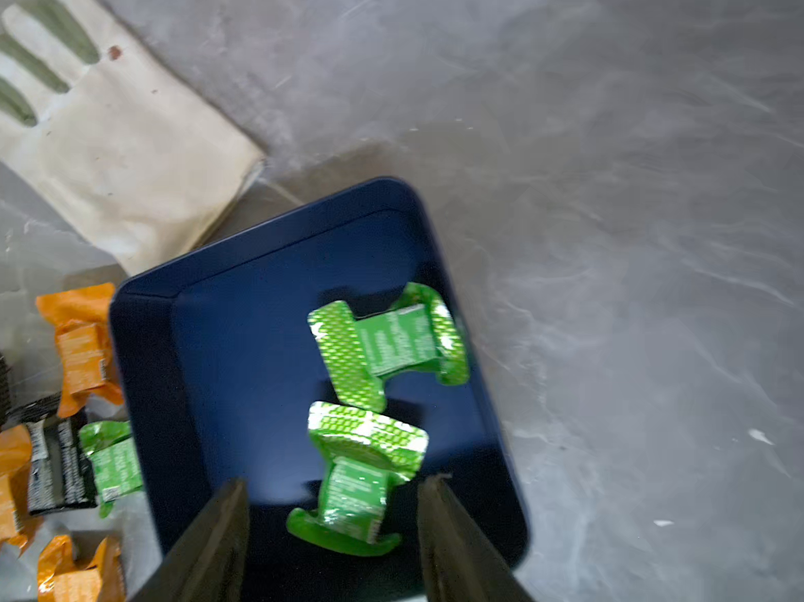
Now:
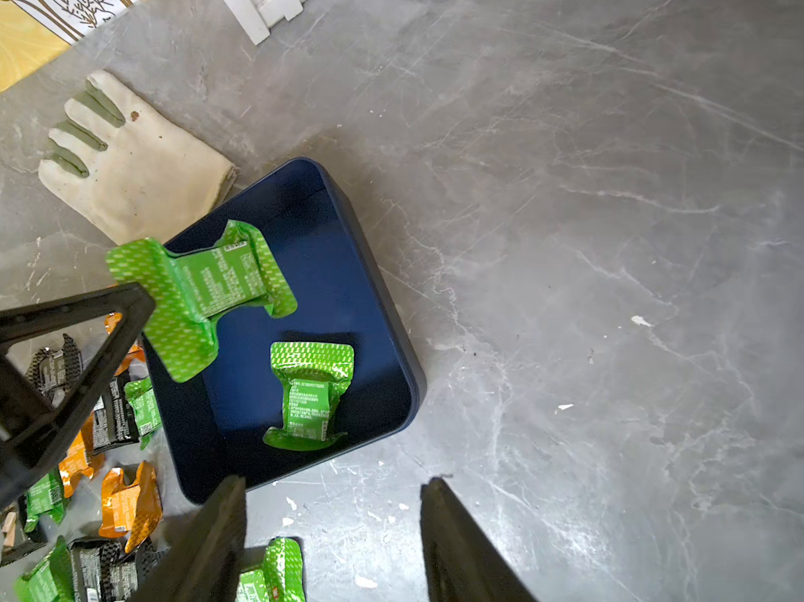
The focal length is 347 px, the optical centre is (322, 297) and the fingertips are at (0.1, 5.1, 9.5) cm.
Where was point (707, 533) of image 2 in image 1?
out of view
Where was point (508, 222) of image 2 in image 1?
[618, 295]
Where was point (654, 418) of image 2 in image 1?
[761, 548]
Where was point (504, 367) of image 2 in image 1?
[597, 468]
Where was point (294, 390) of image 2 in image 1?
[339, 472]
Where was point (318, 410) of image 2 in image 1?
[368, 504]
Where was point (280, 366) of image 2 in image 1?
[321, 433]
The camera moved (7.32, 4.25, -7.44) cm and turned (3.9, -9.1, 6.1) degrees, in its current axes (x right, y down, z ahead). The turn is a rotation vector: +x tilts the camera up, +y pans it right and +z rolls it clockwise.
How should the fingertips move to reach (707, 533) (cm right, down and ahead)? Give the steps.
In image 1: out of view, so can't triangulate
Depth by eye ≈ 20.0 cm
Right of the camera ≈ 22.3 cm
Down from the camera ≈ 12.7 cm
Offset = (right, down, depth) − fingertips = (22.3, 12.7, 20.0) − (0.1, 5.1, 9.5) = (22.2, 7.6, 10.5) cm
Between the fingers? no
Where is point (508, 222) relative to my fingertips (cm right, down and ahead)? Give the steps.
In image 1: (618, 295)
Lens distortion: small
Without the rotation = (618, 295) rotated by (-3.9, 9.1, -6.1) degrees = (728, 280)
Parallax in x = 728 − 508 = 220 px
Pixels from centre = 728 − 322 = 406 px
Depth = (focal length × move right − pixels from centre × move ahead) ÷ parallax = (347 × 7.32 − 406 × (-7.44)) ÷ 220 = (2540.04 − (-3020.64)) ÷ 220 = 5560.68 ÷ 220 = 25.3 cm
Right of the camera ≈ 13.5 cm
Down from the camera ≈ -5.1 cm
Offset = (right, down, depth) − fingertips = (13.5, -5.1, 25.3) − (0.1, 5.1, 9.5) = (13.4, -10.2, 15.8) cm
Between the fingers? no
